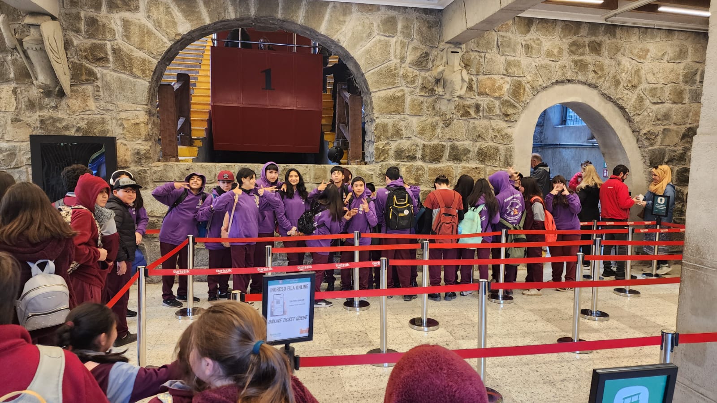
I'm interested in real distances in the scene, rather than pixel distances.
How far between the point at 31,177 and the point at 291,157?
5.49m

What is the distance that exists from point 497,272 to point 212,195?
388 cm

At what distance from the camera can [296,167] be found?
6.47 m

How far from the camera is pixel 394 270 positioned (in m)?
5.99

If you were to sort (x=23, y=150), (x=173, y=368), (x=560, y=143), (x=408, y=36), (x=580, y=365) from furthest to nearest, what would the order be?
(x=560, y=143), (x=408, y=36), (x=23, y=150), (x=580, y=365), (x=173, y=368)

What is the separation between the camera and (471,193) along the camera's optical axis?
579cm

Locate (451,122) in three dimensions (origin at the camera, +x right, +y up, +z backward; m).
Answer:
(1.47, 1.24, -7.02)

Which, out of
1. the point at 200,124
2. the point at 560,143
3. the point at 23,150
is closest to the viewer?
the point at 23,150

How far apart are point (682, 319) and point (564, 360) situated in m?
1.12

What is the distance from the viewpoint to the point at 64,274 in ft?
8.69

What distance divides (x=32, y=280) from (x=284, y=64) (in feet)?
21.2

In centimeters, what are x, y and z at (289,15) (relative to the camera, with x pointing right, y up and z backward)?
(-95, 257, -618)

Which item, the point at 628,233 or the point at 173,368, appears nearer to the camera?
the point at 173,368

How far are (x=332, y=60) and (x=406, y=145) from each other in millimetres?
6018

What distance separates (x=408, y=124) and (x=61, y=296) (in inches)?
208

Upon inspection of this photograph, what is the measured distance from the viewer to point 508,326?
4617 mm

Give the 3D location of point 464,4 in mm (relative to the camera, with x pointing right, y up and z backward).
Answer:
(1398, 2604, -5902)

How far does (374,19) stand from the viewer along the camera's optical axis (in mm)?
6523

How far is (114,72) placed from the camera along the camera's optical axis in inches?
229

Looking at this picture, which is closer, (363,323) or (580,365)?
(580,365)

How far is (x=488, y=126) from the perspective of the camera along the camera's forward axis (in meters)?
7.18

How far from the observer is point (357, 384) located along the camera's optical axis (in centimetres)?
334

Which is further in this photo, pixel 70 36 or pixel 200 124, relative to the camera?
pixel 200 124
